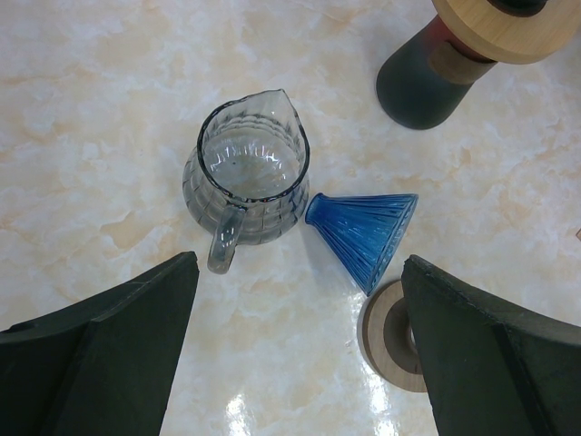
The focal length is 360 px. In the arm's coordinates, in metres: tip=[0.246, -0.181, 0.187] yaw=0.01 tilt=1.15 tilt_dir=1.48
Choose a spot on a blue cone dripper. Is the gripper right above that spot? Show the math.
Blue cone dripper: at (361, 229)
Where the gripper would land: (256, 291)
Gap right in the picture ~ 0.076 m
Gap up in the picture ~ 0.045 m
Picture right, in the arm's axes = (cos(yaw), sin(yaw)) = (cos(0.01), sin(0.01)) = (1.000, 0.010)
Picture up, in the arm's axes = (-sin(yaw), cos(yaw)) = (-0.010, 1.000)
Move = gap right * picture right + gap up * picture up = 0.076 * (1.000, 0.010) + 0.045 * (-0.010, 1.000) = (0.076, 0.046) m
Goal = tip + move = (0.246, -0.181) + (0.076, 0.046) = (0.322, -0.135) m
Distance to move = sqrt(0.076**2 + 0.046**2) = 0.089 m
Lined up (within 0.02 m)? 0.089 >= 0.02, so no
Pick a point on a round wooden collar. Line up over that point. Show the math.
Round wooden collar: at (507, 38)
Where the gripper would land: (256, 291)
Gap right in the picture ~ 0.153 m
Gap up in the picture ~ 0.162 m
Picture right, in the arm's axes = (cos(yaw), sin(yaw)) = (cos(0.01), sin(0.01)) = (1.000, 0.010)
Picture up, in the arm's axes = (-sin(yaw), cos(yaw)) = (-0.010, 1.000)
Move = gap right * picture right + gap up * picture up = 0.153 * (1.000, 0.010) + 0.162 * (-0.010, 1.000) = (0.151, 0.164) m
Goal = tip + move = (0.246, -0.181) + (0.151, 0.164) = (0.397, -0.017) m
Distance to move = sqrt(0.151**2 + 0.164**2) = 0.223 m
Lined up before moving (within 0.02 m)? 0.223 >= 0.02, so no
